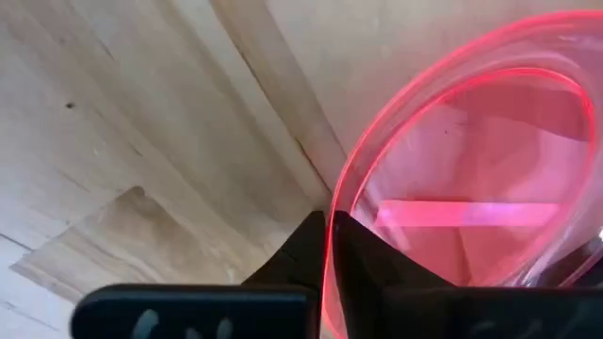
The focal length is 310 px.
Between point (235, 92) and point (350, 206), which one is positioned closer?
point (235, 92)

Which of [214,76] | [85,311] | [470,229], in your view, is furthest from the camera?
[470,229]

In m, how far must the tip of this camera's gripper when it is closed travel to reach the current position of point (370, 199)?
0.017

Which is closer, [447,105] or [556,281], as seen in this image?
[447,105]

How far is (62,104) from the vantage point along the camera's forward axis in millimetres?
71

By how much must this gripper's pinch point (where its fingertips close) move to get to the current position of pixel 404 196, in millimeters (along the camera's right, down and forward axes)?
(28, -10, 6)

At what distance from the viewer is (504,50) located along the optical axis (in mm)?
100

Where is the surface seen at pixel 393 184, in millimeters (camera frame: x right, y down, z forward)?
(33, 4, 112)

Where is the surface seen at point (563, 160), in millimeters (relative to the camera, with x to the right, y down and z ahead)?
(109, -5, 127)

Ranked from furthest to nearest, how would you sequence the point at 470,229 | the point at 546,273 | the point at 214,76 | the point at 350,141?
the point at 546,273
the point at 470,229
the point at 350,141
the point at 214,76

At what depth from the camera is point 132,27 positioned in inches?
2.70

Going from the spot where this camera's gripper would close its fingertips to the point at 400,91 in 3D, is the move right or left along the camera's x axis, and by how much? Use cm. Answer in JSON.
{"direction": "right", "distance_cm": 2.1}

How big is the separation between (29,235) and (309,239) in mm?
75

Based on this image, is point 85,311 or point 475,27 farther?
point 475,27

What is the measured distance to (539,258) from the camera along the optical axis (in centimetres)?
15.1

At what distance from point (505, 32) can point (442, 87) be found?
1.02 inches

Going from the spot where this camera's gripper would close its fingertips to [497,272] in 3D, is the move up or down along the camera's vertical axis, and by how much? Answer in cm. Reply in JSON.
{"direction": "down", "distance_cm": 3.0}

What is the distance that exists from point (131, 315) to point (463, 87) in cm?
10.9

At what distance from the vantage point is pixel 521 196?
0.130 metres

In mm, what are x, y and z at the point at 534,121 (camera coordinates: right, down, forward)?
(87, -19, 114)

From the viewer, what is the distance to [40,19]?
0.208 ft

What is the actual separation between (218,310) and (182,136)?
59 mm

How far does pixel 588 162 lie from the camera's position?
13.1 centimetres

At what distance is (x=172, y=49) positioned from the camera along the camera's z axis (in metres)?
0.073

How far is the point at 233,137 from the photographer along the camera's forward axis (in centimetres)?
8.7

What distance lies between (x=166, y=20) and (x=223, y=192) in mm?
48

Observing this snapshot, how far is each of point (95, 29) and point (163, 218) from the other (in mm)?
52
